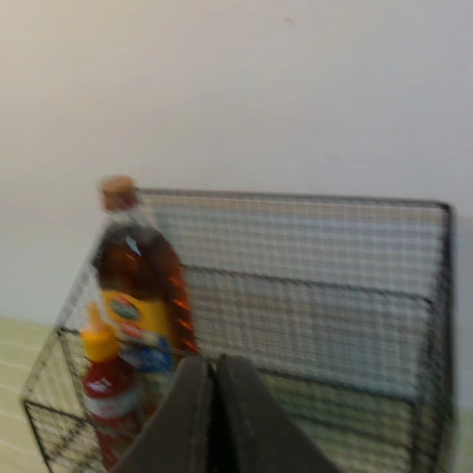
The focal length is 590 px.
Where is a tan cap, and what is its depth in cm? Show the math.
Location: (119, 191)
Edges: (101, 194), (137, 191)
Size in pixels = √((137 - 101)² + (194 - 191)²) = 36 px
True size ≈ 3.0 cm
Depth = focal length × true size / size in pixels = 590 × 3.0 / 36 = 49.2 cm
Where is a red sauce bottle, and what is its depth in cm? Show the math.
Location: (111, 389)
Edges: (84, 391), (134, 376)
Size in pixels = √((134 - 84)² + (391 - 376)²) = 52 px
True size ≈ 4.8 cm
Depth = focal length × true size / size in pixels = 590 × 4.8 / 52 = 54.5 cm
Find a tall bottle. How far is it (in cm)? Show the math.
Location: (137, 260)
Edges: (104, 302), (183, 281)
Size in pixels = √((183 - 104)² + (302 - 281)²) = 82 px
True size ≈ 7.6 cm
Depth = focal length × true size / size in pixels = 590 × 7.6 / 82 = 54.7 cm
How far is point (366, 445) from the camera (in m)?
0.613
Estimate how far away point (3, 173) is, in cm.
81.7
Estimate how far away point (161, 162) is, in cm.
68.5
